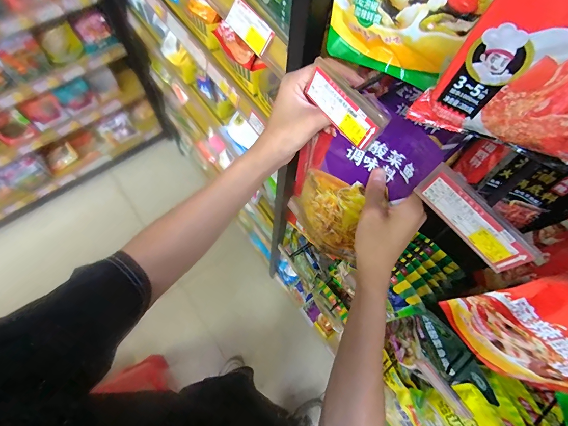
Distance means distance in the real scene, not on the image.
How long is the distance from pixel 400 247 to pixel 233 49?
0.474m

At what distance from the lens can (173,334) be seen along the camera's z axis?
151.9 cm

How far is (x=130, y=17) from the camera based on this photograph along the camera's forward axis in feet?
3.392

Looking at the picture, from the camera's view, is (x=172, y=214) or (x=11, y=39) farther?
(x=11, y=39)

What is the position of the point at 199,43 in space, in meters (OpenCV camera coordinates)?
(-0.183, -0.368, 0.664)

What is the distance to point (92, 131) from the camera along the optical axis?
4.932 ft

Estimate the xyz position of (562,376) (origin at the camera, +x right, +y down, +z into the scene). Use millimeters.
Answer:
(352, 207, 387)

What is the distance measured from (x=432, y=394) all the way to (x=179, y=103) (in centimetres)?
125.1

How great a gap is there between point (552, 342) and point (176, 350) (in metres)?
1.500

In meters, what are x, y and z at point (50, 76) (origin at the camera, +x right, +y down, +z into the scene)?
(-0.882, -0.515, 1.152)

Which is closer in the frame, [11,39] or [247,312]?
[11,39]

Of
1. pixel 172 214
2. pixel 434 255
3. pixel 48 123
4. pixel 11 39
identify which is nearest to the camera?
pixel 172 214

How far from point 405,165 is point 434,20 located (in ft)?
0.462

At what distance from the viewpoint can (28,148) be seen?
4.274ft

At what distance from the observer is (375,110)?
292 millimetres

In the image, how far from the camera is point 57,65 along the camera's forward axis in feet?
3.762

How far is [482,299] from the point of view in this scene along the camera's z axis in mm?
419

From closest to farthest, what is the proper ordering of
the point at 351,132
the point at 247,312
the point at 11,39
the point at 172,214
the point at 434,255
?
1. the point at 351,132
2. the point at 172,214
3. the point at 434,255
4. the point at 11,39
5. the point at 247,312

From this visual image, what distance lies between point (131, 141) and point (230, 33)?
4.042 feet

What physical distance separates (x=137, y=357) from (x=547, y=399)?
1513 mm

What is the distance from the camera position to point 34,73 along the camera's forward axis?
1.115m

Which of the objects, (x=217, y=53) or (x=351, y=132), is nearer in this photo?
(x=351, y=132)

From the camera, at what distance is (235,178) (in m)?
0.377
